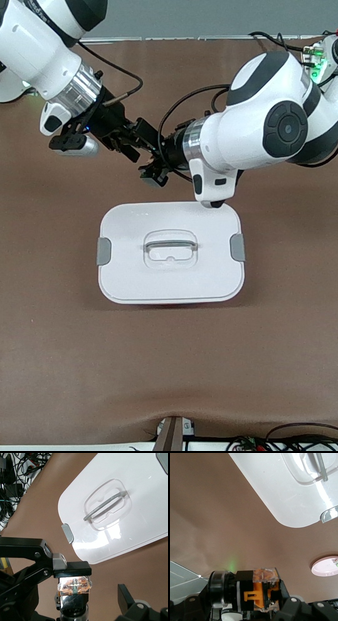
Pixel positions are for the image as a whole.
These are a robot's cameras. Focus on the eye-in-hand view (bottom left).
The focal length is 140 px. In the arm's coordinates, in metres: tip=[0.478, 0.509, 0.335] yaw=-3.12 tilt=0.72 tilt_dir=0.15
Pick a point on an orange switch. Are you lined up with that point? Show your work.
Orange switch: at (74, 586)
Where the gripper would land, going straight down: (153, 539)
Gap right in the image ≈ -0.026 m
Gap up in the image ≈ -0.018 m
Image right, in the arm's axes = (cos(yaw), sin(yaw)) = (cos(-3.12), sin(-3.12)) = (-1.000, -0.022)
Image up, in the arm's axes = (-sin(yaw), cos(yaw)) = (0.022, -1.000)
Move = gap right × image right + gap up × image up = -0.026 × (-1.000, -0.022) + (-0.018) × (0.022, -1.000) = (0.026, 0.019) m
Goal = tip + move = (0.478, 0.509) + (0.026, 0.019) = (0.504, 0.528) m
Length of the move = √(0.026² + 0.019²) = 0.032 m
Lined up (within 0.02 m)? 0.032 ≥ 0.02, so no
